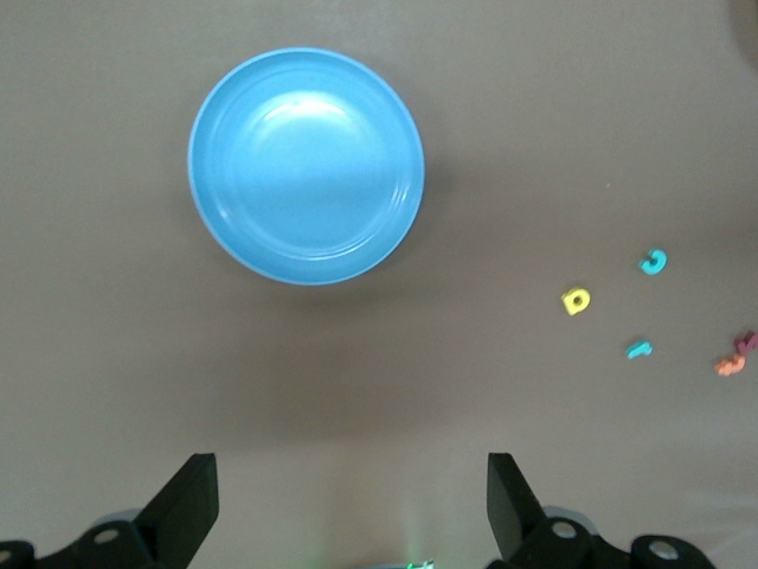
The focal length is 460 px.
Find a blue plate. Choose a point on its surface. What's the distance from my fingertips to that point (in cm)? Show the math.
Where the fingertips would meet: at (353, 463), depth ~ 16.4 cm
Blue plate: at (306, 154), depth ~ 40.1 cm
Forward = object depth - fingertip depth = 40.1 - 16.4 = 23.7 cm
Right of the fingertips ~ -5.7 cm
Down from the fingertips ~ -18.0 cm
Total distance = sqrt(forward**2 + right**2 + down**2) = sqrt(23.7**2 + (-5.7)**2 + (-18.0)**2) = 30.3 cm
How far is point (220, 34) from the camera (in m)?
0.365
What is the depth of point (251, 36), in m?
0.367
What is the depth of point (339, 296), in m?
0.460
